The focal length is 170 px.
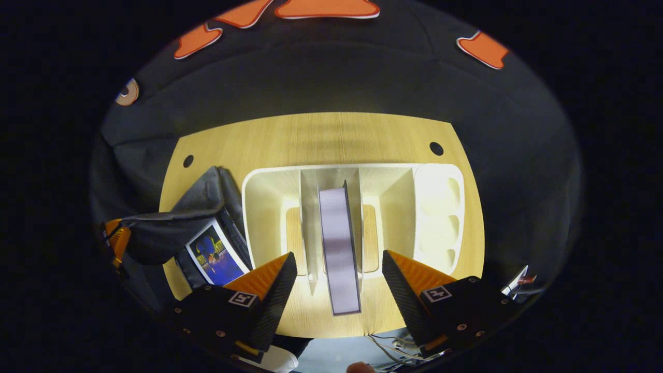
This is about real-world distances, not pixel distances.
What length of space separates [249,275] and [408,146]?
47.0 centimetres

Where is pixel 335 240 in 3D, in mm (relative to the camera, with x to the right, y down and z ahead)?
(2, 50, 142)

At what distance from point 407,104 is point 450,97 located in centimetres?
13.7

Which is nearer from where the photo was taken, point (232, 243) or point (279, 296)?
point (279, 296)

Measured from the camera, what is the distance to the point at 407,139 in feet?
1.39

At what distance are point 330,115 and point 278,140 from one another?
17.3 cm

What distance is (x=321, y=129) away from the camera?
43.1cm

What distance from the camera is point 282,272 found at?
4.34 inches

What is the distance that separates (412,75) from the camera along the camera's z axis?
24.7cm

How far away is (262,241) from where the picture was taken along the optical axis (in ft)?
0.84

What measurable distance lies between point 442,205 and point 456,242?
0.08m

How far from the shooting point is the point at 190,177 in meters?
0.39

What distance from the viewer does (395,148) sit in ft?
1.35

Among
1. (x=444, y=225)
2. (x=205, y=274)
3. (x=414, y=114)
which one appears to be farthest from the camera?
(x=414, y=114)

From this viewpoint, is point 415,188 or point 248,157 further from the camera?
point 248,157

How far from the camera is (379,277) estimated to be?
0.32m

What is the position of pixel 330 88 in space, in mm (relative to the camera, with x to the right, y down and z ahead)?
(-4, -272, 322)

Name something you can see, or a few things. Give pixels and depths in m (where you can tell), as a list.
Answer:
- bag (171, 233)
- wooden table (321, 140): 0.418 m
- book (336, 228)
